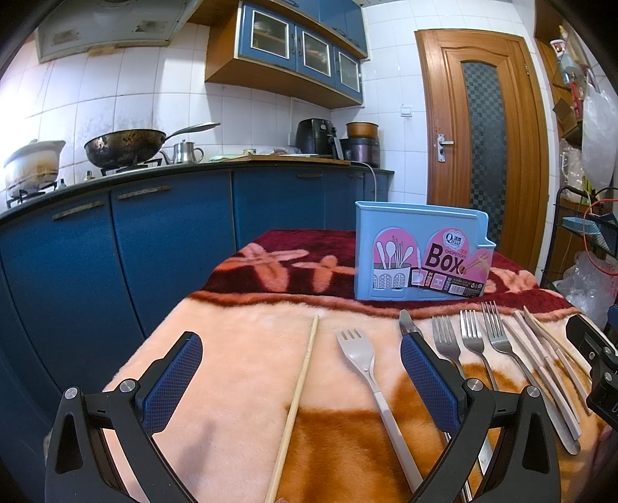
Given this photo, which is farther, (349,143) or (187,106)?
(349,143)

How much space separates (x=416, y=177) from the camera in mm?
1417

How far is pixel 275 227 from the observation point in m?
0.882

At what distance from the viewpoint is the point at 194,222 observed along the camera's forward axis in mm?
638

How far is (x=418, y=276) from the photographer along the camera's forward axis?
0.823 feet

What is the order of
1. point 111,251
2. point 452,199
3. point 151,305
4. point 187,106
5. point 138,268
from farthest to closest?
point 452,199
point 187,106
point 151,305
point 138,268
point 111,251

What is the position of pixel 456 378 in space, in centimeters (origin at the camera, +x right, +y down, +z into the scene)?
(5.5, 4.1, 6.6)

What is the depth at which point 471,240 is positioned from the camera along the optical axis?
23.0cm

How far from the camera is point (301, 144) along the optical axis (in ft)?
4.160

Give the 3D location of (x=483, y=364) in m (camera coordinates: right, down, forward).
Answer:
(0.154, 0.085, 0.148)

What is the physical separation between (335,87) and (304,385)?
1.608 meters

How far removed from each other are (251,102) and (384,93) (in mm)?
959

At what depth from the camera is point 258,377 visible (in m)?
0.162

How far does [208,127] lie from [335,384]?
2.971ft

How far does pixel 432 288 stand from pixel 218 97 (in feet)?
4.409

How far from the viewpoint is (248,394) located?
14.6cm

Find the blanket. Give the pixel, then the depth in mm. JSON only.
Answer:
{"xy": [240, 348], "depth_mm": 191}

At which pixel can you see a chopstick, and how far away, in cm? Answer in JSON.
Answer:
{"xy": [297, 394], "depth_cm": 14.6}

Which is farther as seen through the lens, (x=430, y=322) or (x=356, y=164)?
(x=356, y=164)
